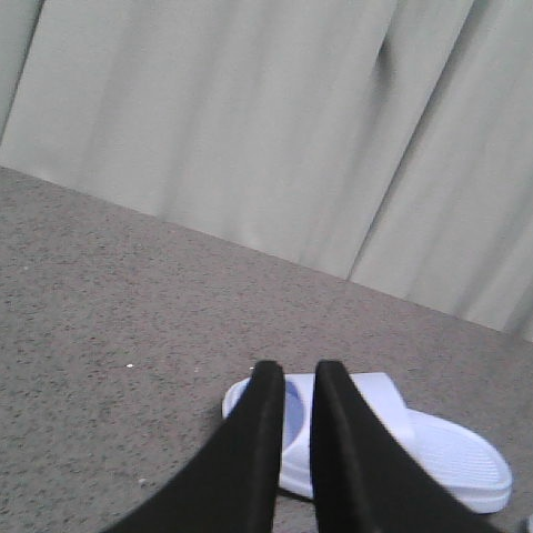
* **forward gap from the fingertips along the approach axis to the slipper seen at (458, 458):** 0.232 meters
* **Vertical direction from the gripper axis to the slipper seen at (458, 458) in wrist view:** Down
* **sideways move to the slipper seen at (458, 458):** Right by 0.121 meters
